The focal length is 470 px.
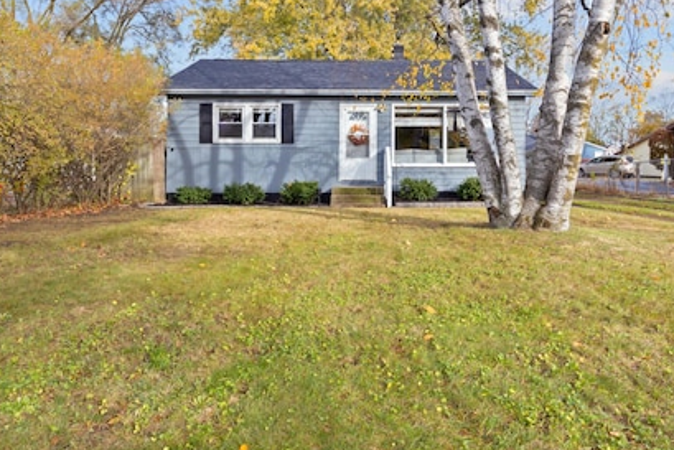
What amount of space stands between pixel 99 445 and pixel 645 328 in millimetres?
3319

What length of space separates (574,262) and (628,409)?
2330 millimetres

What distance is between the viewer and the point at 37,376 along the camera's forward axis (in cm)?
301

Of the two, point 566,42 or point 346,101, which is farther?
point 346,101

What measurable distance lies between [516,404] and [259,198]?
1011 cm

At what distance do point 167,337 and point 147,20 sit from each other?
73.1 feet

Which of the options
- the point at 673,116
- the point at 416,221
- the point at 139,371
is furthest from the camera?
the point at 673,116

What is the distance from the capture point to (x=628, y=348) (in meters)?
2.97

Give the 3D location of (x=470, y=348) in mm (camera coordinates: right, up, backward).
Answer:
(863, -779, -3077)

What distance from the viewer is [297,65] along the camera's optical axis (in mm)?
13384

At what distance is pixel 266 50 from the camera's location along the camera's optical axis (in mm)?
19321

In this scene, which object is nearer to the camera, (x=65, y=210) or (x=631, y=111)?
(x=631, y=111)

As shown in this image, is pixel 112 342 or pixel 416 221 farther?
pixel 416 221

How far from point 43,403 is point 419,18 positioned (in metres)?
20.6

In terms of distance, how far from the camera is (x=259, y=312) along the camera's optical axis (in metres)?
3.78

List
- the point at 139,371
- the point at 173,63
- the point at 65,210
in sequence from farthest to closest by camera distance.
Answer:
1. the point at 173,63
2. the point at 65,210
3. the point at 139,371

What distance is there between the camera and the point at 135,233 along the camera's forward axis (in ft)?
22.0

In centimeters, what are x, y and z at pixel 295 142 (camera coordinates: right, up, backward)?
(-103, 215, -1217)

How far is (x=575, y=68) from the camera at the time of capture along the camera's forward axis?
5.50 metres

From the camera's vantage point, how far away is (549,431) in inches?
90.4

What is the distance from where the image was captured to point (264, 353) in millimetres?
3181

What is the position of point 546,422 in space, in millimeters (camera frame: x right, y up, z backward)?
(1031, -957, -2362)

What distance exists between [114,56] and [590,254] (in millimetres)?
9279
